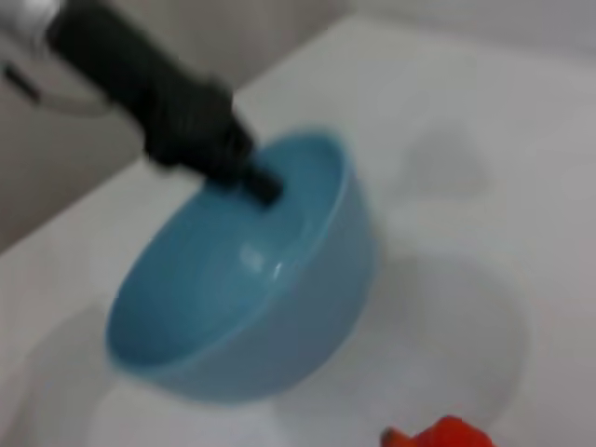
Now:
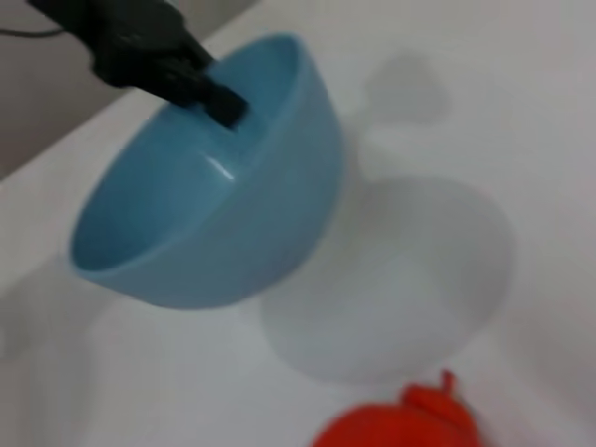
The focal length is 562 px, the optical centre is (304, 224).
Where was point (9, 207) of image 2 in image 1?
[11, 280]
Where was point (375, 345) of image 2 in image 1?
[360, 393]
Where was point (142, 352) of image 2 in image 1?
[140, 411]
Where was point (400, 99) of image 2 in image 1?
[378, 172]
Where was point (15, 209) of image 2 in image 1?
[16, 281]
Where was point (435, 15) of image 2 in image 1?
[407, 99]
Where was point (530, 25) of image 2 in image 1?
[490, 107]
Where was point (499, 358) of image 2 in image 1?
[472, 399]
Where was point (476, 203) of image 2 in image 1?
[447, 261]
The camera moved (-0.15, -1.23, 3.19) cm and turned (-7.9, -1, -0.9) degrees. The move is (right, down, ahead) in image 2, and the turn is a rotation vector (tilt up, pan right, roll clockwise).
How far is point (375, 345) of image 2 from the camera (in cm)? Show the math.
Same point in image 1: (360, 393)
Lens distortion: small
Without the rotation = (360, 393) rotated by (7.9, 1, 0.9) degrees = (366, 312)
Parallax in y = 312 - 345 = -33 px
Pixels from centre = 312 - 224 = 88 px
Depth = (focal length * move down - pixels from centre * move ahead) / parallax = (562 * (-1.23) - 88 * 3.19) / (-33) = (-691.26 - 280.72) / (-33) = -971.98 / (-33) = 29.5 cm
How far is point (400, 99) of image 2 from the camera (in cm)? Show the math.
Same point in image 1: (378, 172)
Lens distortion: small
Without the rotation = (378, 172) rotated by (7.9, 1, 0.9) degrees = (391, 93)
Parallax in x = 391 - 400 = -9 px, too small to triangulate
Depth ~ 41.8 cm
